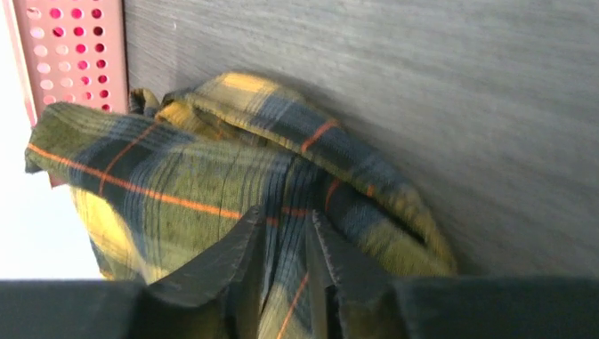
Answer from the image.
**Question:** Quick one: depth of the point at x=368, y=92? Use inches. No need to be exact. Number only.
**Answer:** 5

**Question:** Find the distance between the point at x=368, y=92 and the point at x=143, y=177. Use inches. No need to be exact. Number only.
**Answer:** 4

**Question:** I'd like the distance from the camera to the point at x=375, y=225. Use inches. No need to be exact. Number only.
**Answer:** 5

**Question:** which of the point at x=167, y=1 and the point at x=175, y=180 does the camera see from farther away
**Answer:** point at x=167, y=1

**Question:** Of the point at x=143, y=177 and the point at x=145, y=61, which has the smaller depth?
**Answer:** point at x=143, y=177

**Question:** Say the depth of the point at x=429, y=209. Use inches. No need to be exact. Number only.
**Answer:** 5

